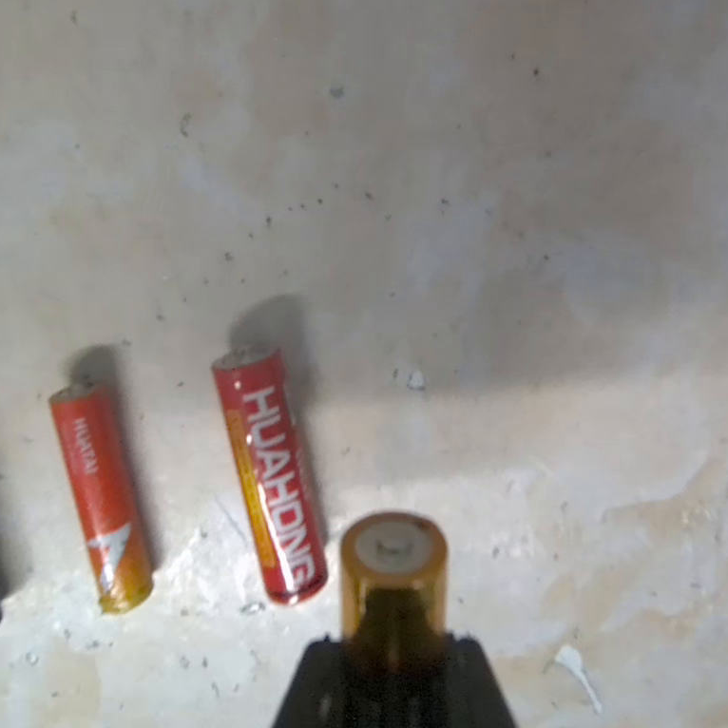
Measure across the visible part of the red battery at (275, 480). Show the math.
Real size ≈ 4.8 cm
Edges: (243, 347), (304, 599)
Size in pixels = √((304 - 243)² + (599 - 347)²) = 259 px
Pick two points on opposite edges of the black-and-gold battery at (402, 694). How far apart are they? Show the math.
Real size ≈ 1.2 cm
Edges: (346, 694), (440, 694)
Size in pixels = 440 - 346 = 94 px
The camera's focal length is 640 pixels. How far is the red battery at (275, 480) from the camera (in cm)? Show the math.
Distance from the camera = focal length × real size / size in pixels = 640 × 4.8 / 259 = 11.9 cm
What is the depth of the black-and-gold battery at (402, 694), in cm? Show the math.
Distance from the camera = focal length × real size / size in pixels = 640 × 1.2 / 94 = 8.2 cm
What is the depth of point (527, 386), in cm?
13.5
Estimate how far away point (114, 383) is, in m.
0.128
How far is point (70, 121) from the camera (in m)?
0.118
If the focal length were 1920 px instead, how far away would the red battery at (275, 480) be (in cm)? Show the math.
Distance from the camera = focal length × real size / size in pixels = 1920 × 4.8 / 259 = 35.6 cm
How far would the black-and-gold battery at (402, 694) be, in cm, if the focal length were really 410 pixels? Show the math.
Distance from the camera = focal length × real size / size in pixels = 410 × 1.2 / 94 = 5.2 cm
